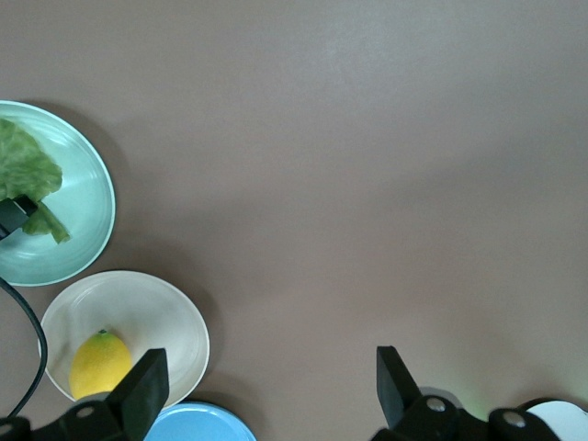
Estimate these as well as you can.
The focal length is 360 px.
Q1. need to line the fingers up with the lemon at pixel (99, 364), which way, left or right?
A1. Left.

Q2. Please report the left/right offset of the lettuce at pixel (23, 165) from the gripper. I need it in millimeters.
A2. 279 mm left.

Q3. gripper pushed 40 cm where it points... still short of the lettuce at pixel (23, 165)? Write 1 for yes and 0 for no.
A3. 0

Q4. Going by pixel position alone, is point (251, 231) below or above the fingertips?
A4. Above.

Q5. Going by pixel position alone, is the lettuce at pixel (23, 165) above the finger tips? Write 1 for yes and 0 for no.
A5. 1.

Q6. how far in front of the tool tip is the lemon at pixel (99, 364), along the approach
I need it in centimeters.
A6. 21 cm.

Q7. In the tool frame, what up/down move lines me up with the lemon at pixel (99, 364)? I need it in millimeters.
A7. 122 mm down.

